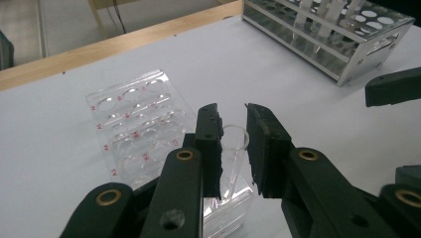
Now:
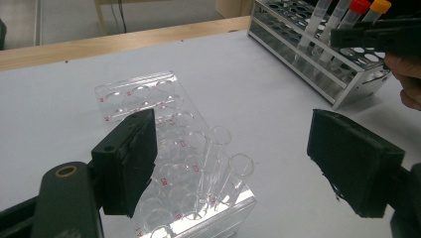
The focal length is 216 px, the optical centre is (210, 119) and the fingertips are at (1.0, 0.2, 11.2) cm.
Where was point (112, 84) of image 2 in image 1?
[103, 91]
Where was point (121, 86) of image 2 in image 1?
[112, 91]
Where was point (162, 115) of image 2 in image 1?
[155, 116]
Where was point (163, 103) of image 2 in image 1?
[154, 104]
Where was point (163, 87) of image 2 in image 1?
[153, 87]
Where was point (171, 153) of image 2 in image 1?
[164, 154]
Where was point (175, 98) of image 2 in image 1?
[166, 97]
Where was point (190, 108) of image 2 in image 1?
[181, 105]
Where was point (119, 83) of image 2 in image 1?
[111, 89]
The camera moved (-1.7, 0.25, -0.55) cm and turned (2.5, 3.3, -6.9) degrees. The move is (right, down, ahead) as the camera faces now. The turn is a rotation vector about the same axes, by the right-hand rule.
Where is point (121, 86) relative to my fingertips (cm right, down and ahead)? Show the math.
In image 1: (112, 91)
Lens distortion: small
Without the rotation = (112, 91) rotated by (-2.5, -3.3, 6.9) degrees = (101, 87)
Shift in x = 101 - 121 = -20 px
Pixels from centre = 101 - 210 = -109 px
Depth = (focal length * move right - pixels from centre * move ahead) / shift = (216 * (-1.7) - (-109) * (-0.55)) / (-20) = (-367.2 - 59.95) / (-20) = -427.15 / (-20) = 21.4 cm
Right of the camera = (x - centre x) * depth / focal length = (121 - 210) * 21.4 / 216 = -8.8 cm
Down from the camera = (y - centre y) * depth / focal length = (86 - 119) * 21.4 / 216 = -3.3 cm
From the fingertips = (right, down, depth) - fingertips = (-8.8, -3.3, 21.4) - (1.0, 0.2, 11.2) = (-9.8, -3.5, 10.2) cm
Between the fingers? no
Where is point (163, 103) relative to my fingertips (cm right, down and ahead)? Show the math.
In image 1: (154, 104)
Lens distortion: small
Without the rotation = (154, 104) rotated by (-2.5, -3.3, 6.9) degrees = (142, 106)
Shift in x = 142 - 163 = -21 px
Pixels from centre = 142 - 210 = -68 px
Depth = (focal length * move right - pixels from centre * move ahead) / shift = (216 * (-1.7) - (-68) * (-0.55)) / (-21) = (-367.2 - 37.4) / (-21) = -404.6 / (-21) = 19.3 cm
Right of the camera = (x - centre x) * depth / focal length = (163 - 210) * 19.3 / 216 = -4.2 cm
Down from the camera = (y - centre y) * depth / focal length = (103 - 119) * 19.3 / 216 = -1.4 cm
From the fingertips = (right, down, depth) - fingertips = (-4.2, -1.4, 19.3) - (1.0, 0.2, 11.2) = (-5.2, -1.6, 8.1) cm
Between the fingers? no
